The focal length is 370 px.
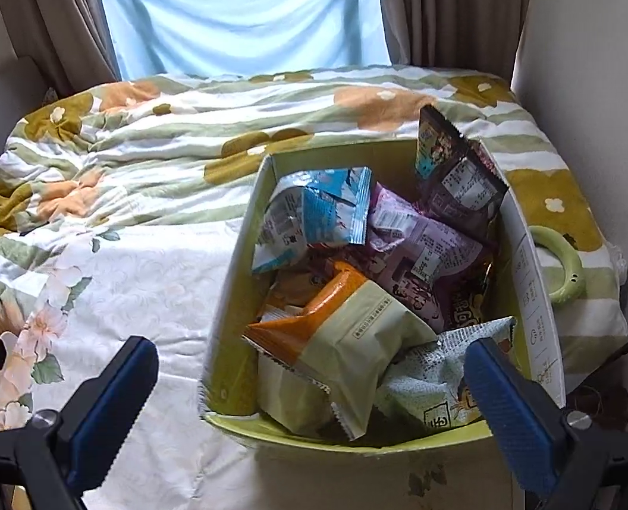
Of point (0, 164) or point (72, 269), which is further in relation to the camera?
point (0, 164)

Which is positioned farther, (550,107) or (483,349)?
(550,107)

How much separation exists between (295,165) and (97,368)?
354 mm

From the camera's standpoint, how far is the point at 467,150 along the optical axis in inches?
12.12

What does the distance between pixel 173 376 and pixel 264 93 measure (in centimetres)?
94.1

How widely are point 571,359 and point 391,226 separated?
1.651 ft

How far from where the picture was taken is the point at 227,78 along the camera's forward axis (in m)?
1.261

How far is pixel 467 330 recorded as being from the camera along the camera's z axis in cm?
24.5

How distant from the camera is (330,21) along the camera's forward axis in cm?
129.0

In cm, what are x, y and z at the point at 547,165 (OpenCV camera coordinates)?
(57.4, -21.1, 74.6)

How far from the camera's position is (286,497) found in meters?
0.277

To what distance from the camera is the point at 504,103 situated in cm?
95.1

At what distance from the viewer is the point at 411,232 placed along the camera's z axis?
11.50 inches

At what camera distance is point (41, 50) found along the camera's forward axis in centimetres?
112.0

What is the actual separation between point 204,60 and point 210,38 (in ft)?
0.372

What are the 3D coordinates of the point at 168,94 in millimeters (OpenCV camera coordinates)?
(-561, -613, 1228)

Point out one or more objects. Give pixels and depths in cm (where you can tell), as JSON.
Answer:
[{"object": "yellow-green box", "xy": [234, 283], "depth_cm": 30.4}, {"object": "green ring", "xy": [560, 265]}, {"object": "dark packet", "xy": [455, 170], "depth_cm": 31.6}]

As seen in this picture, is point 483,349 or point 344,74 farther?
point 344,74
